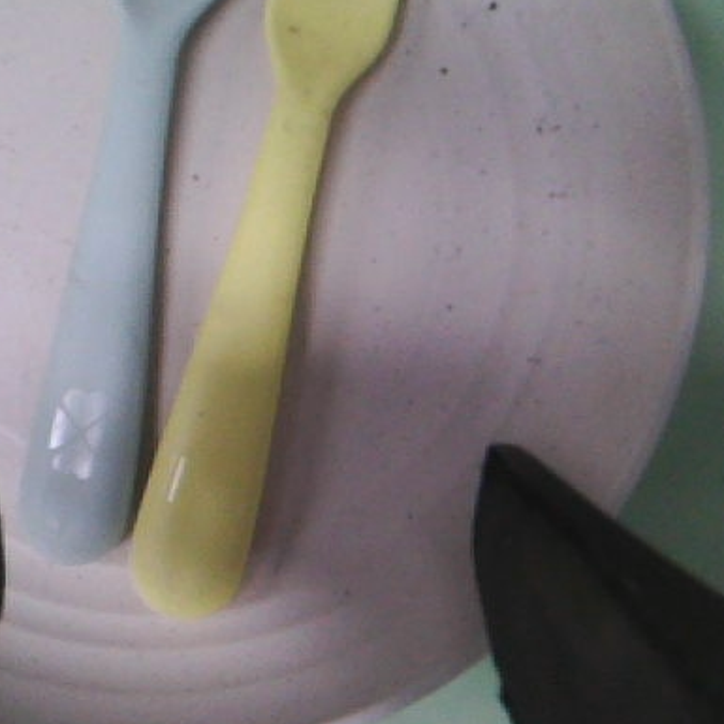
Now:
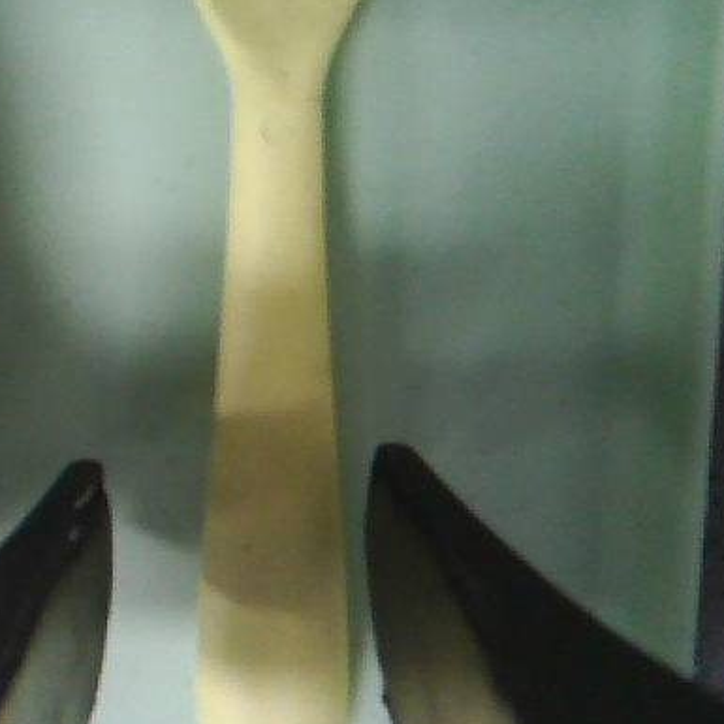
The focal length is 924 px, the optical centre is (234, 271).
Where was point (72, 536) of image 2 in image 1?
on the gripper
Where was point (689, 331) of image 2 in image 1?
out of view
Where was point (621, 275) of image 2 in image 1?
out of view
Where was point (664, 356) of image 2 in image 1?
out of view
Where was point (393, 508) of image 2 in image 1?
on the gripper
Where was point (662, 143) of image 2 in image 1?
out of view
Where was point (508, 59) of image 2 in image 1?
out of view
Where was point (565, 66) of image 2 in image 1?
out of view
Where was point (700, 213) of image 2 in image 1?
out of view
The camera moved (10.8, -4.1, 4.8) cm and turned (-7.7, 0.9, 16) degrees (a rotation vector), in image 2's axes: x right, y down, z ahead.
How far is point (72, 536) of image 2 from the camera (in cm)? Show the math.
Match in image 1: it moves with the camera, so can't triangulate
Depth ~ 9.2 cm
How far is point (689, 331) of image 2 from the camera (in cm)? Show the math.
Match in image 1: out of view, so can't triangulate
Depth ~ 12.4 cm
